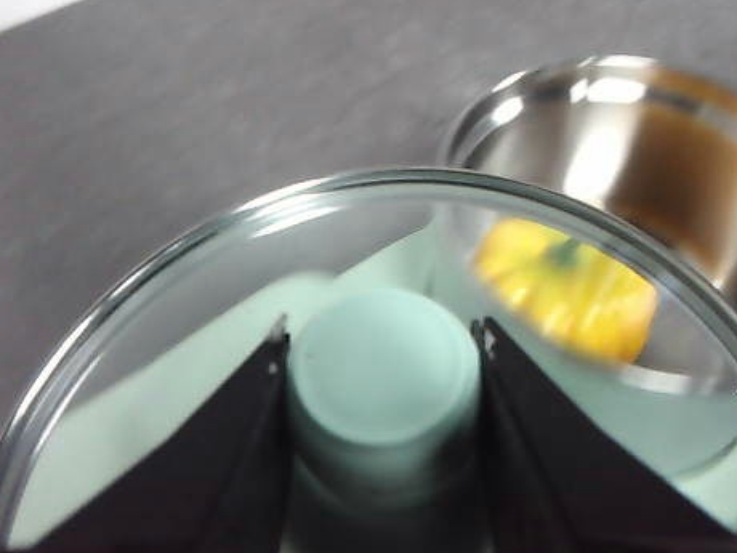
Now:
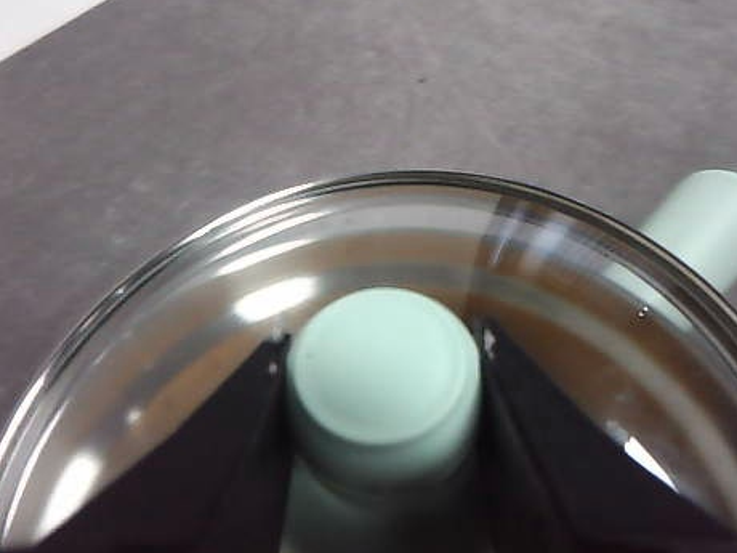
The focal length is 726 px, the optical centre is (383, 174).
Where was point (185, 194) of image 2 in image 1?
[446, 39]
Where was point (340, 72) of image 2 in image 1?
out of view
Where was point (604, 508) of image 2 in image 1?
on the gripper
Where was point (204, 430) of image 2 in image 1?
on the gripper
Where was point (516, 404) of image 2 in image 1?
on the gripper
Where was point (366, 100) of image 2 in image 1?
[593, 3]
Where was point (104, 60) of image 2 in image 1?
out of view
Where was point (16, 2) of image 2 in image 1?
out of view
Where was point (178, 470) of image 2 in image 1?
on the gripper
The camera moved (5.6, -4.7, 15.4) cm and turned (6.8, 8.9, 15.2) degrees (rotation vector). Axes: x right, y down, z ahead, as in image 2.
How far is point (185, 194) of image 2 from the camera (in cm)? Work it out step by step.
Same point in image 1: (446, 39)
Lens distortion: small
Corrected for the turn = (446, 39) rotated by (-6.8, -8.9, -15.2) degrees = (308, 129)
Disparity in x = 308 - 185 = 123 px
Pixels from centre = 308 - 383 = -75 px
Depth = (focal length * move right - pixels from centre * move ahead) / disparity = (726 * 5.6 - (-75) * 15.4) / 123 = (4065.6 - (-1155)) / 123 = 5220.6 / 123 = 42.4 cm
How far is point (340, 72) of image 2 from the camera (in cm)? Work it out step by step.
Same point in image 1: out of view, so can't triangulate
Depth by eye: about 50.5 cm
